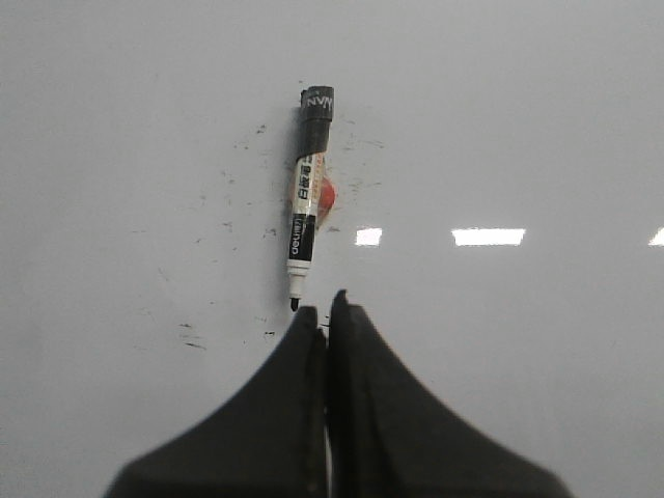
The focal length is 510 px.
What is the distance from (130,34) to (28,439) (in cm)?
26.6

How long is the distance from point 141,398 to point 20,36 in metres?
0.25

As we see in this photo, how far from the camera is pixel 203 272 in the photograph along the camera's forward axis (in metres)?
0.33

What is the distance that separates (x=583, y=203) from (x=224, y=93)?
246 mm

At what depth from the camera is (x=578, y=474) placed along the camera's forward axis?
324mm

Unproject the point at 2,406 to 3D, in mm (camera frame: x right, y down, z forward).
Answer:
(-207, 113, 321)

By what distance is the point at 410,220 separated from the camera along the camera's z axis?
33.3 centimetres

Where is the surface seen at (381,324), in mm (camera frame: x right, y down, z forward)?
(31, 63, 329)

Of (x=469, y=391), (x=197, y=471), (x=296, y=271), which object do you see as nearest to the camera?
(x=197, y=471)

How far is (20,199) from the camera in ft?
1.07

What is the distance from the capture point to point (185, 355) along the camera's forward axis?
1.065 ft

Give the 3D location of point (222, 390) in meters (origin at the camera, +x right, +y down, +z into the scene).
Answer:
(-0.070, 0.104, 0.324)

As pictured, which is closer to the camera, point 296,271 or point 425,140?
point 296,271

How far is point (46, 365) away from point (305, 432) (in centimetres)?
31.5

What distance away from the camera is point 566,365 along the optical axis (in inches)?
12.90

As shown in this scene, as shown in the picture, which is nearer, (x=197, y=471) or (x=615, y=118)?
(x=197, y=471)

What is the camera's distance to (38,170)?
32.7 centimetres

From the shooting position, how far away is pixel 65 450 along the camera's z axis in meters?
0.32

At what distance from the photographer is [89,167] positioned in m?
0.33

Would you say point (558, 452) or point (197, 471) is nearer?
point (197, 471)

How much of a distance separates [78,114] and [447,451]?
336 mm

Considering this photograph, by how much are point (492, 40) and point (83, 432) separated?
14.38 inches

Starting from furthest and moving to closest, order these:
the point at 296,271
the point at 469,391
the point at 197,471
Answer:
the point at 469,391
the point at 296,271
the point at 197,471
